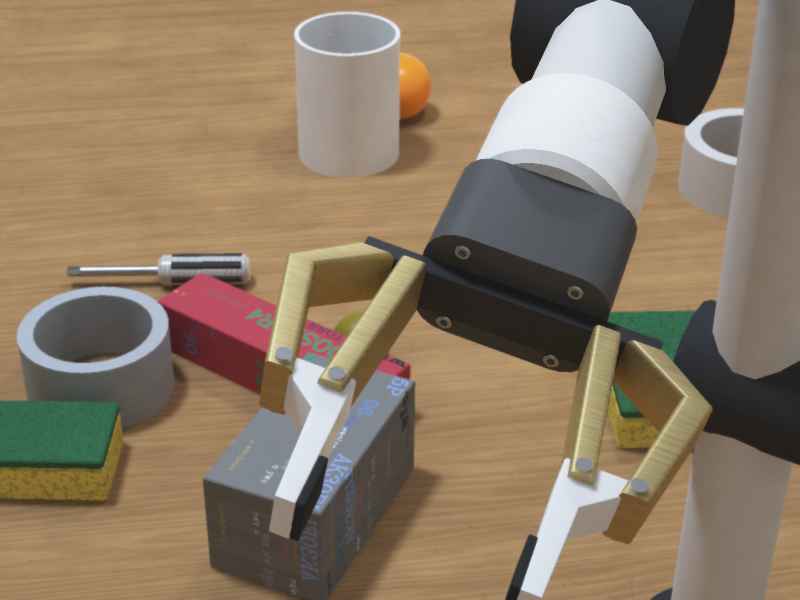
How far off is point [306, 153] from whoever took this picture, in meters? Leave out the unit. 1.221
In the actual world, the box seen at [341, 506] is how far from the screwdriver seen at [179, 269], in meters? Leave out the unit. 0.317
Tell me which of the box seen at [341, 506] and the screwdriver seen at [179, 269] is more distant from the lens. screwdriver
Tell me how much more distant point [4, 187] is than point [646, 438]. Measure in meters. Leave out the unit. 0.273
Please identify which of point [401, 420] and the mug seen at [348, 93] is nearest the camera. point [401, 420]
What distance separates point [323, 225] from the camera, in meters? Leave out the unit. 1.151
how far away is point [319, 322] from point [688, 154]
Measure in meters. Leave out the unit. 0.339
